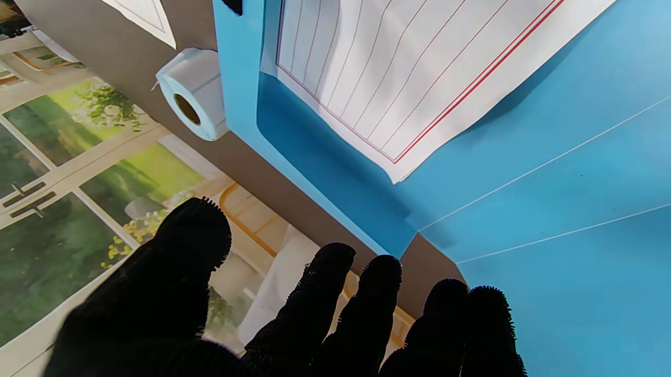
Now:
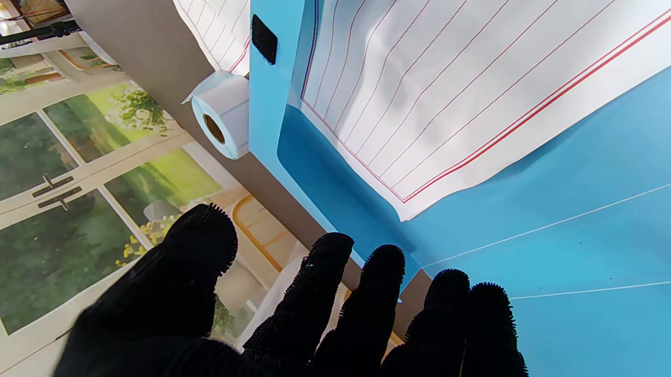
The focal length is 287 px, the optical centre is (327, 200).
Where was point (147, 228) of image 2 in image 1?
[131, 227]
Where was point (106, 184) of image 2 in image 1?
[81, 186]
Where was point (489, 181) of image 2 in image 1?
[483, 123]
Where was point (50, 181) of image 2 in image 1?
[21, 189]
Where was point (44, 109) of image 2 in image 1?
[4, 114]
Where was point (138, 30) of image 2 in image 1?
[94, 16]
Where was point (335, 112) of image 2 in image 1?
[314, 73]
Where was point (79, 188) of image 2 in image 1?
[53, 193]
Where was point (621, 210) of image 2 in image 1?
[624, 131]
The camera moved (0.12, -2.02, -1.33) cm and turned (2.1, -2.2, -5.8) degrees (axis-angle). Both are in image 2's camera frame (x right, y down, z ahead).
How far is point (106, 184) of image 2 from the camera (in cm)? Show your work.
Same point in image 1: (81, 186)
Lens distortion: small
Without the rotation = (81, 186) rotated by (-2.1, 2.2, 5.8) degrees = (102, 173)
Disparity in y = 173 - 184 = -11 px
Pixels from centre = 173 - 200 = -27 px
Depth = (focal length * move down - pixels from centre * move ahead) / disparity = (287 * (-2.02) - (-27) * (-1.33)) / (-11) = (-579.74 - 35.91) / (-11) = -615.65 / (-11) = 56.0 cm
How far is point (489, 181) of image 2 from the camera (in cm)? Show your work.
Same point in image 1: (483, 123)
Lens distortion: small
Without the rotation = (483, 123) rotated by (-2.1, 2.2, 5.8) degrees = (503, 149)
Disparity in y = 149 - 181 = -32 px
Pixels from centre = 149 - 200 = -51 px
Depth = (focal length * move down - pixels from centre * move ahead) / disparity = (287 * (-2.02) - (-51) * (-1.33)) / (-32) = (-579.74 - 67.83) / (-32) = -647.57 / (-32) = 20.2 cm
